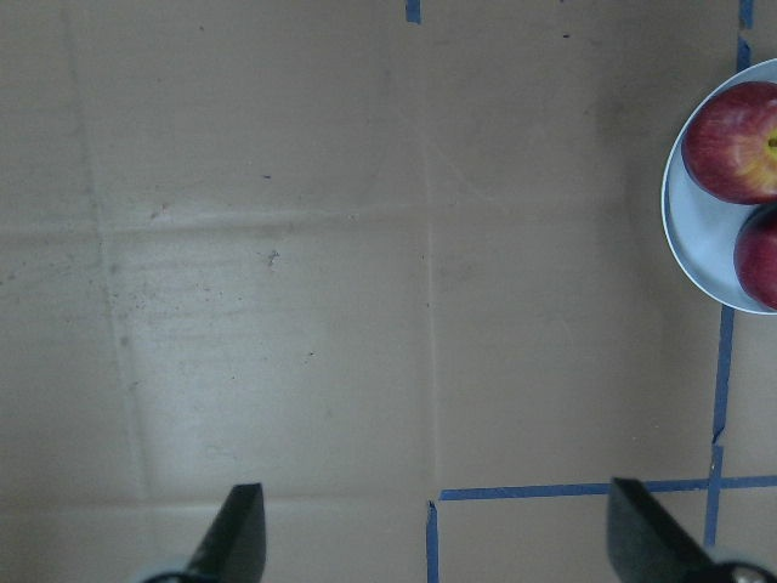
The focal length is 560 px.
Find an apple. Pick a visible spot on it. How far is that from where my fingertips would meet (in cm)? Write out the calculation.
Where the fingertips would meet: pixel (433, 498), depth: about 16.0 cm
Apple: pixel (730, 142), depth: about 34.5 cm
Ahead = object depth - fingertip depth = 34.5 - 16.0 = 18.5 cm
Right of the fingertips: about 19.6 cm
Down from the fingertips: about -15.0 cm
Distance = sqrt(ahead^2 + right^2 + down^2) = sqrt(18.5^2 + 19.6^2 + (-15.0)^2) = 30.8 cm
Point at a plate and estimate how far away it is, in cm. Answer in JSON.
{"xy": [702, 225], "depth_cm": 41.8}
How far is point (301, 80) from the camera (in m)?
0.404
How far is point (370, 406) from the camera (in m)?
0.454
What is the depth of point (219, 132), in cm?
41.1
